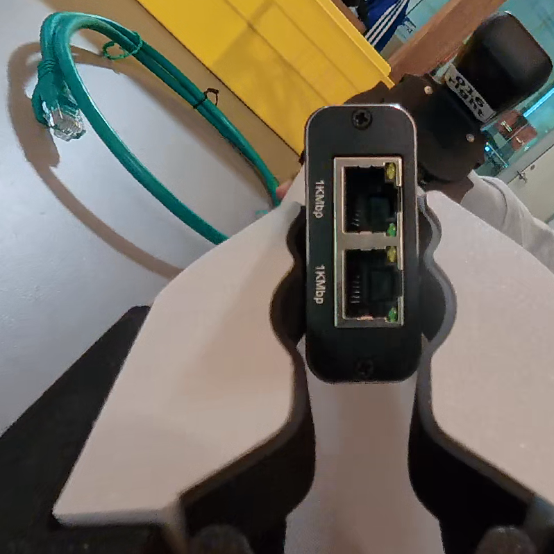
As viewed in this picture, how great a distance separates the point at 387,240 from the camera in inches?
4.16

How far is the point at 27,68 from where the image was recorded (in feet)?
0.873

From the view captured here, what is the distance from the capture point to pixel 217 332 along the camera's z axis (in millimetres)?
91

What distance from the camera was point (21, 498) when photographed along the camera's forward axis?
2.85 inches

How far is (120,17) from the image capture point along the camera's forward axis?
39.5 centimetres
